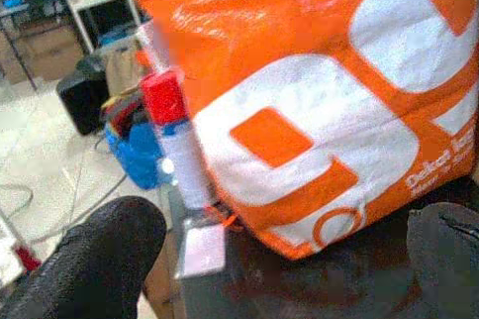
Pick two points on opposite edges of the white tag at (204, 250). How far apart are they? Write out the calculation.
True size: about 5.0 cm
Endpoints: (185, 251), (224, 250)
Size in the image = sqrt((224 - 185)^2 + (251 - 250)^2) = 39 px
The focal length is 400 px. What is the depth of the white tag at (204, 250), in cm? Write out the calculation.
Depth = focal length * true size / size in the image = 400 * 5.0 / 39 = 51.3 cm
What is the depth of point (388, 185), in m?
0.415
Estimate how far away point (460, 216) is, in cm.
8.3
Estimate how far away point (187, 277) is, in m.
0.470
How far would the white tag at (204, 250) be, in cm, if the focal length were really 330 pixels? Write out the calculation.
Depth = focal length * true size / size in the image = 330 * 5.0 / 39 = 42.3 cm
